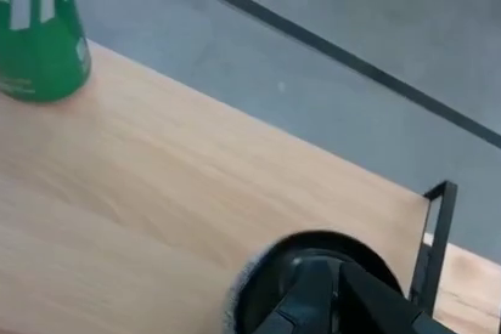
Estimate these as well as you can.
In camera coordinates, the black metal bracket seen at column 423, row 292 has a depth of 27.4 centimetres.
